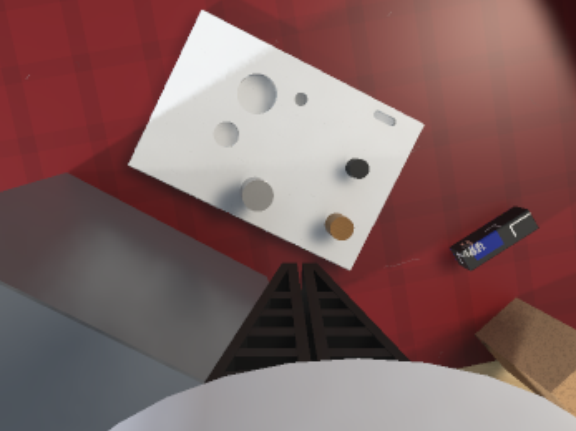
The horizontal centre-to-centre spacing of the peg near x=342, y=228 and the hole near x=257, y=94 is 10.3 centimetres.
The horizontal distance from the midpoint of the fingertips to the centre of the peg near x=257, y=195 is 1.4 centimetres.
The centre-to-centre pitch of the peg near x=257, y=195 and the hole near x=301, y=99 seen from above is 6.9 centimetres.
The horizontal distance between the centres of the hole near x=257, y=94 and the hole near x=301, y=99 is 3.0 centimetres.
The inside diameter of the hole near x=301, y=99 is 0.9 centimetres.
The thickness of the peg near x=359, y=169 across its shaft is 1.3 centimetres.
